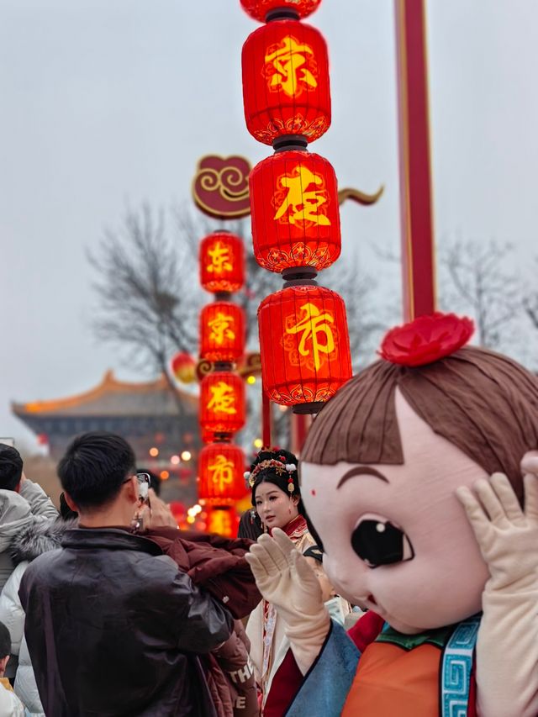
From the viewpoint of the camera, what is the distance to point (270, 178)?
5922 millimetres

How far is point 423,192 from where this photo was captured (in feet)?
28.3

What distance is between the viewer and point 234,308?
1099cm

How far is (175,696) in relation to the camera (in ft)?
8.40

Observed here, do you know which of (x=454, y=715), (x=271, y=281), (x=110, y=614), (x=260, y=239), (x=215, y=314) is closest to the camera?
(x=454, y=715)

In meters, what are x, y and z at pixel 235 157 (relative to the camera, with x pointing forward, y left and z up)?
(9.83, 0.35, 2.13)

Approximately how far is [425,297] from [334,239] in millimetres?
2553

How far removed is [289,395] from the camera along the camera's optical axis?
5855mm

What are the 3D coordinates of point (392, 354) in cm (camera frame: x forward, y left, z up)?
(193, -26, 1)

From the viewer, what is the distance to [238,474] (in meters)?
10.7

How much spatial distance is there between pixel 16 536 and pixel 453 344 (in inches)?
98.1

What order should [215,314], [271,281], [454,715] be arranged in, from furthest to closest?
[271,281]
[215,314]
[454,715]

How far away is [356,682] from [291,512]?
220 centimetres

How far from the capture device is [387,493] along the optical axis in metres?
1.86

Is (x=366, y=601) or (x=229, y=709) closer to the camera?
(x=366, y=601)

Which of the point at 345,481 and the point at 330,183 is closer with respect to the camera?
the point at 345,481

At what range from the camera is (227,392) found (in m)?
10.7

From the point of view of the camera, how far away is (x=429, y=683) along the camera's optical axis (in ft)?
6.11

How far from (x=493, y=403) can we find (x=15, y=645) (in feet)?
8.73

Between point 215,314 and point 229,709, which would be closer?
point 229,709

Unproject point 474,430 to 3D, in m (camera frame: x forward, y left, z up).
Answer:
(1.84, -0.41, -0.14)

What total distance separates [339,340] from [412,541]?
415 cm

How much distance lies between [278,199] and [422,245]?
286 centimetres
